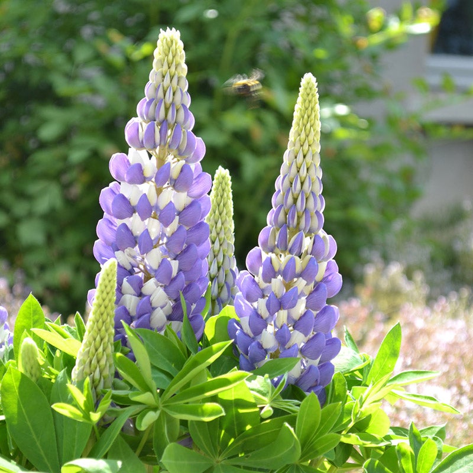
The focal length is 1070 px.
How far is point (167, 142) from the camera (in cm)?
63.9
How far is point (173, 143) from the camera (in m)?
0.635
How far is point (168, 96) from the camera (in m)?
0.629
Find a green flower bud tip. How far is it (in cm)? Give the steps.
Pixel: (222, 242)
Edges: (219, 311), (220, 166)
Span in the image = sqrt((220 - 219)**2 + (311 - 166)**2) = 145 px
Actual span ~ 9.3 cm
Depth = focal length * actual span / span in the image = 1070 * 9.3 / 145 = 68.6 cm
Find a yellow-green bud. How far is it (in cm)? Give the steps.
Pixel: (99, 334)
Edges: (96, 397), (111, 259)
Span in the image = sqrt((111 - 96)**2 + (397 - 259)**2) = 139 px
Actual span ~ 7.5 cm
Depth = focal length * actual span / span in the image = 1070 * 7.5 / 139 = 57.7 cm
